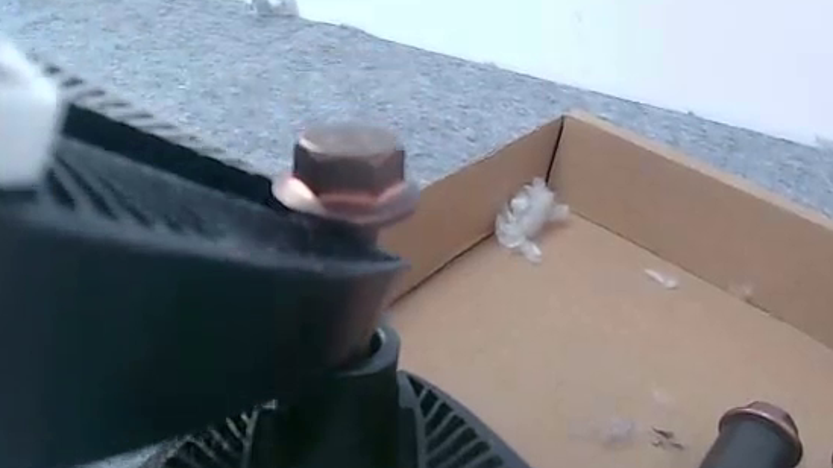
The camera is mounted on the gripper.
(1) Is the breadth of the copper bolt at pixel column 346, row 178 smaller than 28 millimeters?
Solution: Yes
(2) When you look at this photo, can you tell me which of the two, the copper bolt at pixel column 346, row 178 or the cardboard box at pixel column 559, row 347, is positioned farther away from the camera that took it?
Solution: The cardboard box
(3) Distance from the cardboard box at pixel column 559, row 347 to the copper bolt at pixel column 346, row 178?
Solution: 158 millimeters
